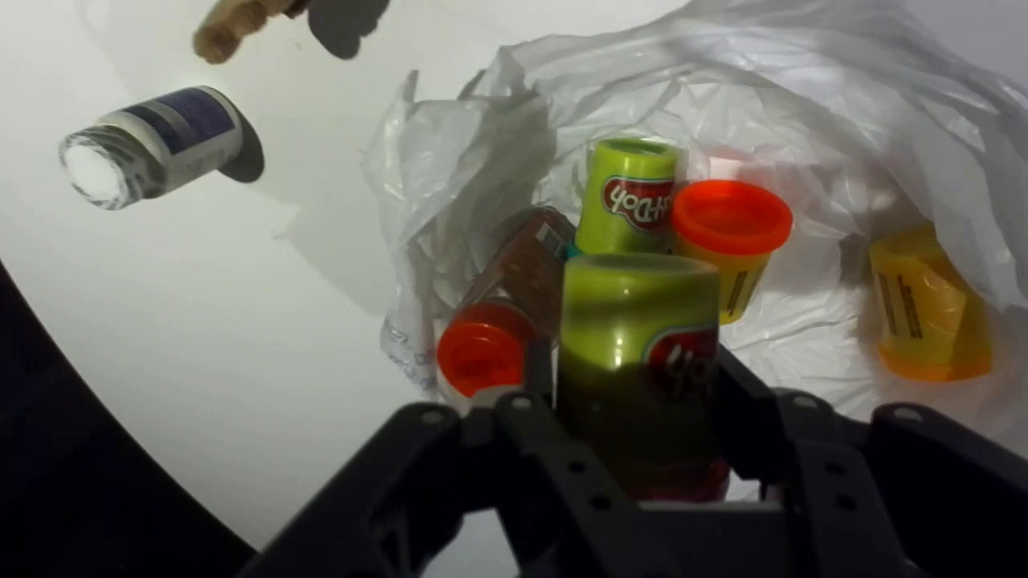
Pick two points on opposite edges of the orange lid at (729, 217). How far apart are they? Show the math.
True span ~ 4.9 cm
Edges: (672, 211), (791, 224)
Span in the image = sqrt((791 - 672)**2 + (224 - 211)**2) = 120 px
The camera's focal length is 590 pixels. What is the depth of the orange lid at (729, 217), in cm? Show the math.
Depth = focal length * true span / span in the image = 590 * 4.9 / 120 = 24.1 cm
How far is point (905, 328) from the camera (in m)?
0.25
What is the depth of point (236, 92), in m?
0.34
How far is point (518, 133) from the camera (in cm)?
25.3
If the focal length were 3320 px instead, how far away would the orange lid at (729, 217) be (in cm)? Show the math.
Depth = focal length * true span / span in the image = 3320 * 4.9 / 120 = 135.6 cm
